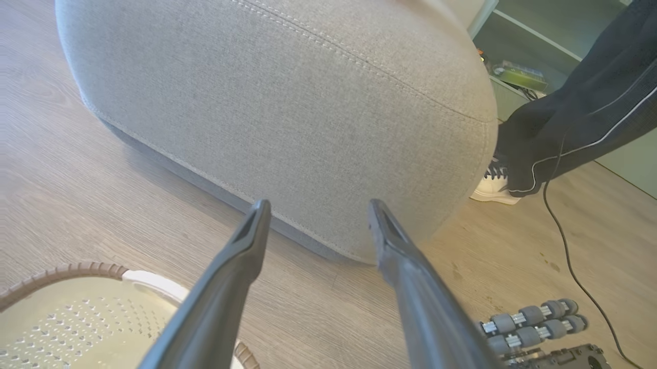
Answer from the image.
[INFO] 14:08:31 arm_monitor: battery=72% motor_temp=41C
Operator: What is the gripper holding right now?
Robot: Nothing, it's empty.
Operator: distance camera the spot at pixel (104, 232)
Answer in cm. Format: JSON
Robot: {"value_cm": 35.8}
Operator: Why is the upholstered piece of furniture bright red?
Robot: It isn't bright red; the upholstery is light grey.
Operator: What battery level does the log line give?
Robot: The log line gives a battery level of 72%.
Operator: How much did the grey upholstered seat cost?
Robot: Can't tell from the photo.
